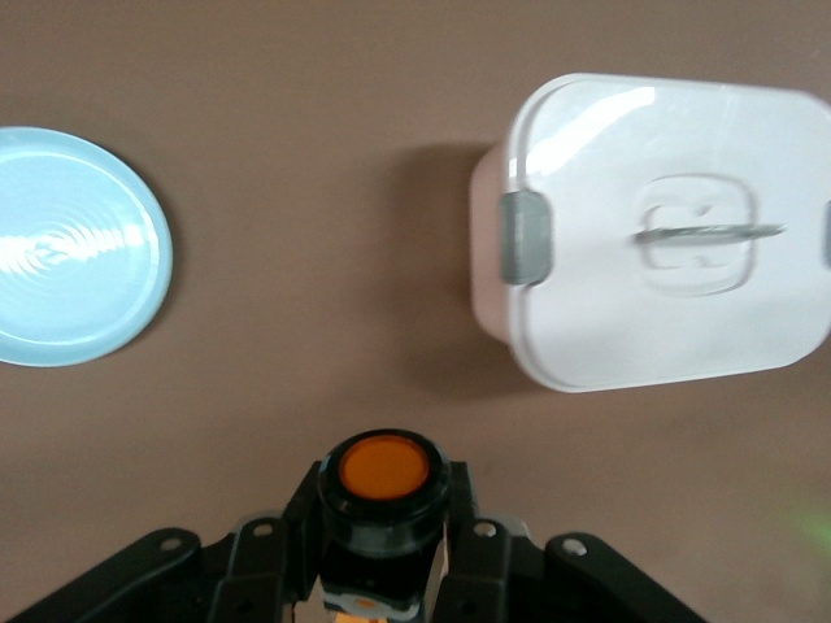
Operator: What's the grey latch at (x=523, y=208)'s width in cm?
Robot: 3.6 cm
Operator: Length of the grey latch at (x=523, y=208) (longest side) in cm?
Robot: 6.6 cm
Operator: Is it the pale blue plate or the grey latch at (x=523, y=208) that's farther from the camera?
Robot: the pale blue plate
